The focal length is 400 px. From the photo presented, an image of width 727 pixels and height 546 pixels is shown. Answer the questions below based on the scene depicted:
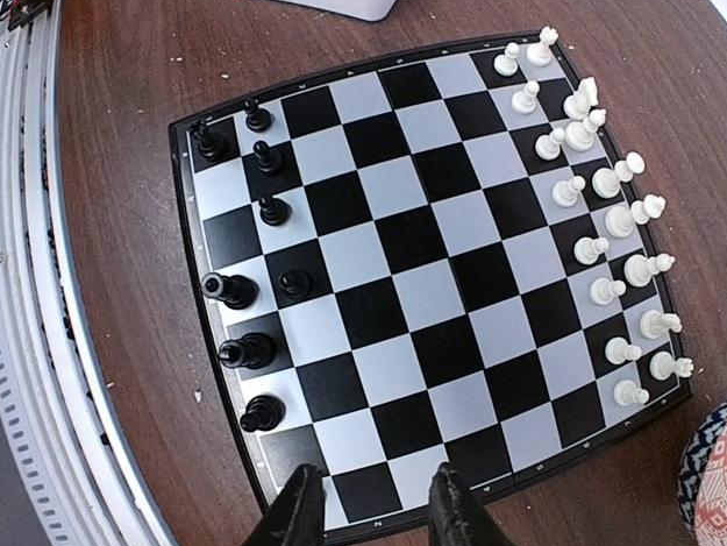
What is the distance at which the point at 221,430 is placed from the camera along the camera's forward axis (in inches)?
8.48

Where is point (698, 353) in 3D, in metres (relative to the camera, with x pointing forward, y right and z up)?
(0.210, 0.242, -0.059)

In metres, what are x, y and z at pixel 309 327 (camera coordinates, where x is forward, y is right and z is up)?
(0.206, -0.028, -0.029)

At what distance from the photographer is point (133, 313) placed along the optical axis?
0.228 metres

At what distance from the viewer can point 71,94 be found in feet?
0.848

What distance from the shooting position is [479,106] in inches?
8.77

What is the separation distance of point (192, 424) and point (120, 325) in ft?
0.267

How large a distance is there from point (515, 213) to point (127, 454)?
290 mm

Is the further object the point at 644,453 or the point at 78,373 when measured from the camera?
the point at 78,373

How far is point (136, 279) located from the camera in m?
0.231

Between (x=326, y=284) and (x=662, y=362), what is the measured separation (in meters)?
0.208

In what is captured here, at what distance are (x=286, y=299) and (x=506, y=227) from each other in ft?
0.418

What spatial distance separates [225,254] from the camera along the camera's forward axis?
0.213 m

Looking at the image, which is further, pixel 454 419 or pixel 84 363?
pixel 84 363

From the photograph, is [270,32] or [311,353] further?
[270,32]

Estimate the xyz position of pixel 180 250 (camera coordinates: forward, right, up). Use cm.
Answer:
(23.2, -11.6, 1.4)

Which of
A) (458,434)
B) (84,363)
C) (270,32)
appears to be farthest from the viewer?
(270,32)

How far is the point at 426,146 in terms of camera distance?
22.0cm

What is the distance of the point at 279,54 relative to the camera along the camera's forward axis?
0.252m

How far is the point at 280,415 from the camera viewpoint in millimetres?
199

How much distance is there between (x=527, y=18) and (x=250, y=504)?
40.3 cm

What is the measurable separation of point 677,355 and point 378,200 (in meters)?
0.217

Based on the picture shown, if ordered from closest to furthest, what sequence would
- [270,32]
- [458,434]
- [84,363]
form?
[458,434], [84,363], [270,32]
